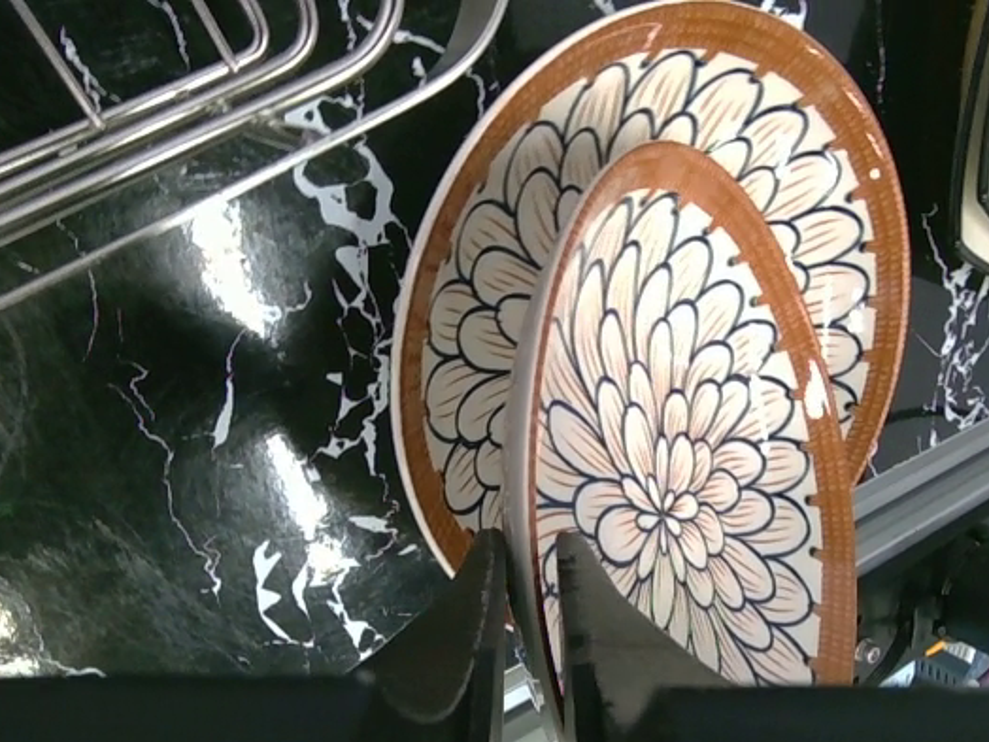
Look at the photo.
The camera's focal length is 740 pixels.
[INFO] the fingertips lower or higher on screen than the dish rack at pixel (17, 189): lower
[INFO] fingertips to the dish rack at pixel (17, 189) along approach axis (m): 0.070
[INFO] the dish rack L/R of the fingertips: left
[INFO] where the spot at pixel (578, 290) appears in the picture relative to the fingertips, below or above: above
